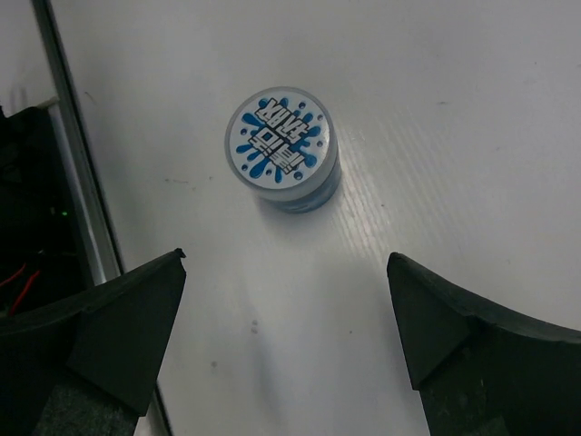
Operator: Guess how far pixel x=565, y=203 is from the lens.
Robot: 23.5 cm
Operator: If you measured straight from pixel x=161, y=152 to pixel x=12, y=165 with a ruler, what would you get?
Robot: 13.1 cm
Operator: How far would I have to move to get from pixel x=239, y=36 to pixel x=40, y=371 in a straight line?
Robot: 28.6 cm
Operator: Where along the depth axis is pixel x=109, y=26, counting from the camera?
Robot: 31.3 cm
Operator: I'd like to know which is nearer the camera: pixel x=239, y=36 or pixel x=40, y=371.
Robot: pixel x=40, y=371
Operator: Now find how far pixel x=109, y=26 is from pixel x=376, y=92.
Robot: 24.3 cm
